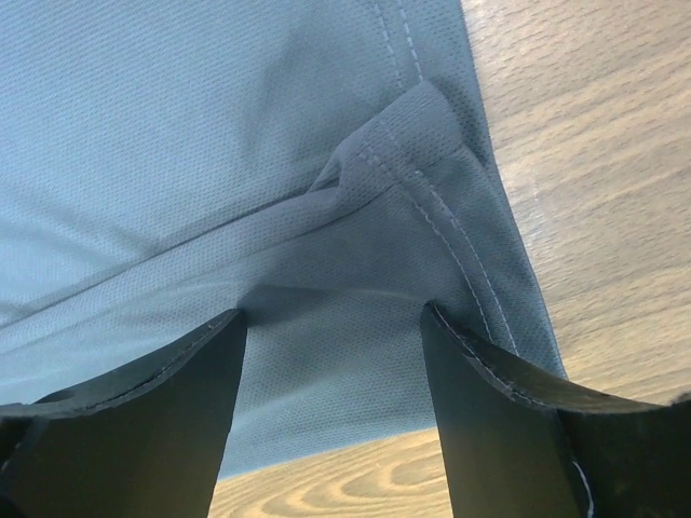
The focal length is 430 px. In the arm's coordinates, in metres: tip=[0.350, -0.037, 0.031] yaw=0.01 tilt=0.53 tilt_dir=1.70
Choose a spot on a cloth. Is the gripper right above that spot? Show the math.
Cloth: pixel (282, 161)
Going straight down, the gripper lands at: (334, 309)
Offset right in the picture ≈ -0.014 m
Offset up in the picture ≈ 0.053 m
Picture right, in the arm's axes = (cos(yaw), sin(yaw)) = (cos(0.01), sin(0.01)) = (1.000, 0.010)
Picture up, in the arm's axes = (-sin(yaw), cos(yaw)) = (-0.010, 1.000)
Move = offset right · picture right + offset up · picture up = -0.014 · (1.000, 0.010) + 0.053 · (-0.010, 1.000) = (-0.015, 0.053) m
Goal = tip + move = (0.350, -0.037) + (-0.015, 0.053) = (0.335, 0.016) m
Distance to move = √((-0.015)² + 0.053²) = 0.055 m
Lined up (within 0.02 m)? 0.055 ≥ 0.02, so no
